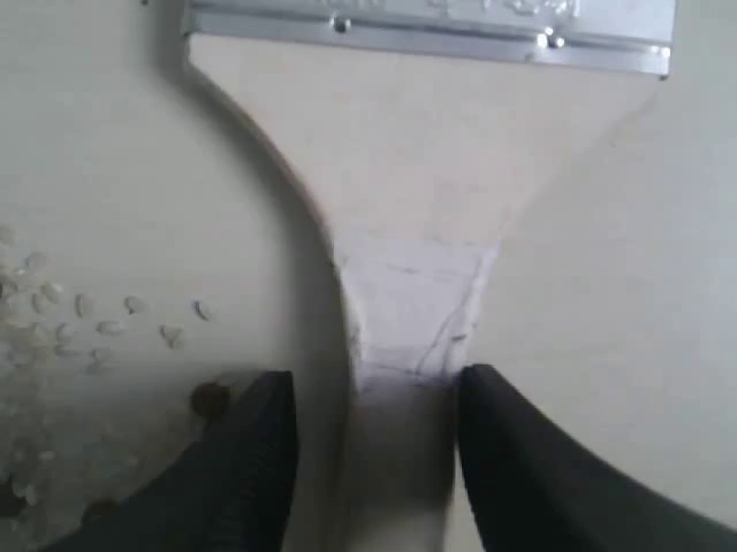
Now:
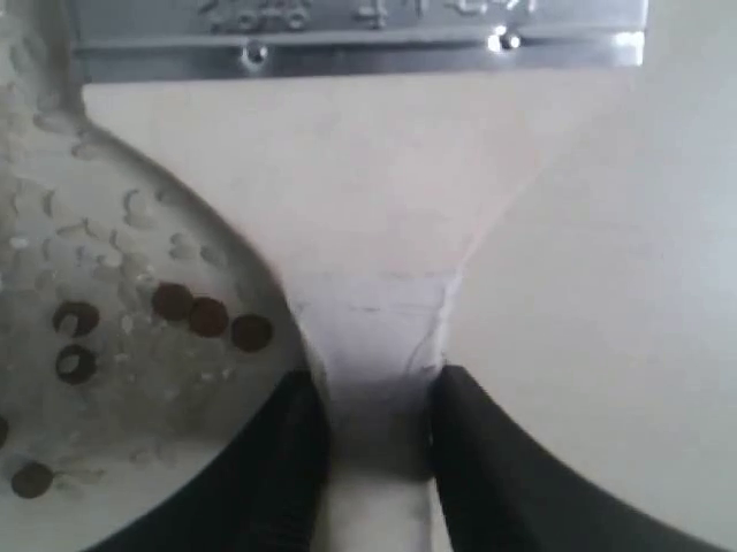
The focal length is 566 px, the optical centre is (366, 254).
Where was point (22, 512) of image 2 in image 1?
out of view
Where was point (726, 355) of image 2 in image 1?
[728, 439]
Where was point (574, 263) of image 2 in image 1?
[548, 372]
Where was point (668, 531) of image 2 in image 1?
on the gripper
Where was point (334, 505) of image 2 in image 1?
out of view
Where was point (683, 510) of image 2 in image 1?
out of view
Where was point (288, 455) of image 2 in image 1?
on the gripper
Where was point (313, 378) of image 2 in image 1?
on the gripper
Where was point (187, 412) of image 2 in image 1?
out of view
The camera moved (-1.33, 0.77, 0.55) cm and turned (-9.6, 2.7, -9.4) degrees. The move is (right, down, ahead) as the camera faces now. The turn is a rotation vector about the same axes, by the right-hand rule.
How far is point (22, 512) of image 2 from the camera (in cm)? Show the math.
Same point in image 1: out of view, so can't triangulate
Depth ≈ 12.8 cm
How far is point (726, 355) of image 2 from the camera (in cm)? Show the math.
Same point in image 1: (728, 439)
Lens distortion: small
Corrected for the turn = (728, 439) rotated by (9.6, -2.7, 9.4) degrees = (651, 385)
Disparity in x = 651 - 726 = -75 px
Pixels from centre = 651 - 366 = 285 px
Depth = (focal length × move right - pixels from centre × move ahead) / disparity = (566 × (-1.33) - 285 × 0.55) / (-75) = (-752.78 - 156.75) / (-75) = -909.53 / (-75) = 12.1 cm
